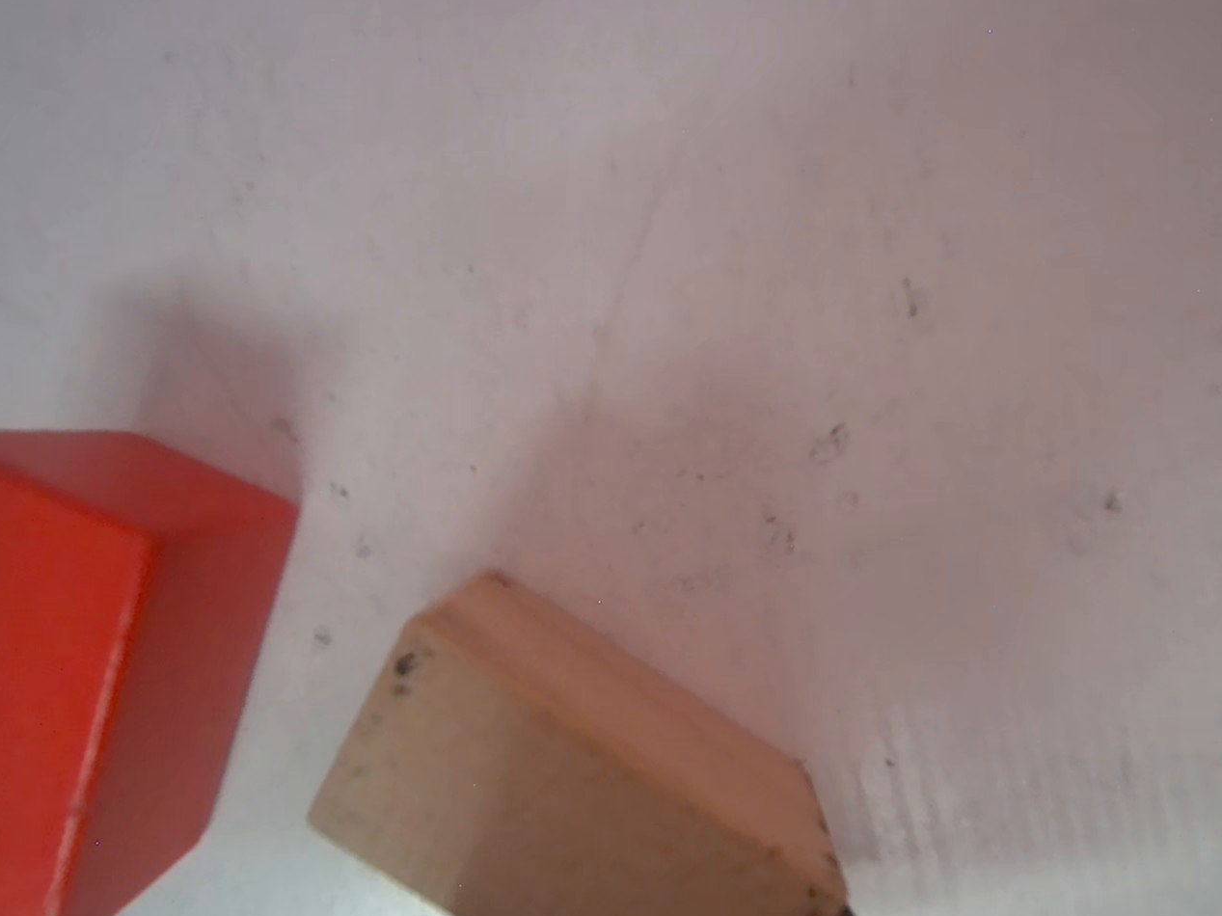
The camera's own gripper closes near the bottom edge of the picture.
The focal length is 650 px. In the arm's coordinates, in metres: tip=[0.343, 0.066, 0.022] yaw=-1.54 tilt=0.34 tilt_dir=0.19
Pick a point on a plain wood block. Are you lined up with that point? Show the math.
Plain wood block: at (564, 816)
Spot straight below the gripper: (667, 913)
Offset right in the image ≈ -0.010 m
Offset up in the image ≈ 0.024 m
Image right, in the arm's axes = (cos(yaw), sin(yaw)) = (cos(-1.54), sin(-1.54)) = (0.031, -1.000)
Image up, in the arm's axes = (-sin(yaw), cos(yaw)) = (1.000, 0.031)
Move = offset right * image right + offset up * image up = -0.010 * (0.031, -1.000) + 0.024 * (1.000, 0.031) = (0.024, 0.011) m
Goal = tip + move = (0.343, 0.066) + (0.024, 0.011) = (0.367, 0.077) m
Length of the move = sqrt(0.024^2 + 0.011^2) = 0.026 m
Lined up (within 0.02 m)? 0.026 >= 0.02, so no
